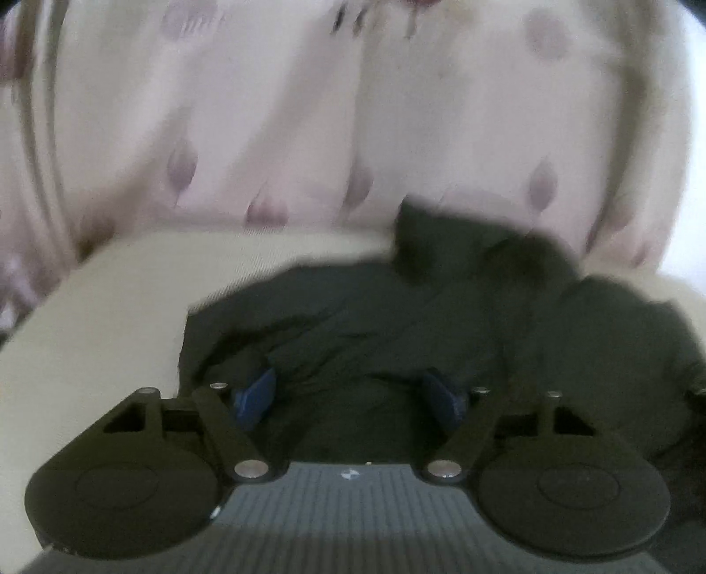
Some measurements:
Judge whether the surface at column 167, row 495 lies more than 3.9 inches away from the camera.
no

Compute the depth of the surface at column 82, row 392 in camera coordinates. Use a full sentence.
In camera coordinates, the surface at column 82, row 392 has a depth of 209 millimetres.

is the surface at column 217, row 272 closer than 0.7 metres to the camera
yes

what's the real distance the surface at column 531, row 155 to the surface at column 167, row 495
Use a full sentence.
As the crow flies, the surface at column 531, row 155 to the surface at column 167, row 495 is 536 millimetres.

